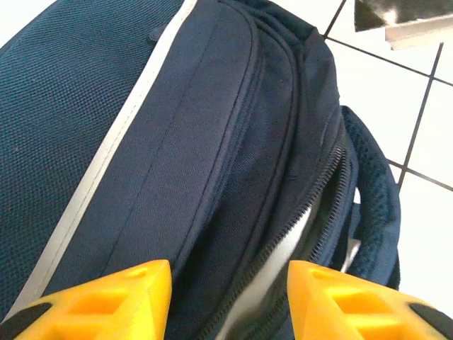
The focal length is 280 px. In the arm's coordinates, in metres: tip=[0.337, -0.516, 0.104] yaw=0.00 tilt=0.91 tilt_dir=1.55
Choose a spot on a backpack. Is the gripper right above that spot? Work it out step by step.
Backpack: pixel (126, 83)
Going straight down, the gripper lands at: (223, 288)
Offset right in the image ≈ -0.058 m
Offset up in the image ≈ 0.106 m
Image right, in the arm's axes = (cos(yaw), sin(yaw)) = (cos(0.00), sin(0.00)) = (1.000, 0.000)
Image up, in the arm's axes = (-sin(yaw), cos(yaw)) = (0.000, 1.000)
Move = offset right × image right + offset up × image up = -0.058 × (1.000, 0.000) + 0.106 × (0.000, 1.000) = (-0.058, 0.106) m
Goal = tip + move = (0.337, -0.516) + (-0.058, 0.106) = (0.279, -0.410) m
Distance to move = √((-0.058)² + 0.106²) = 0.121 m
Lined up (within 0.02 m)? 0.121 ≥ 0.02, so no
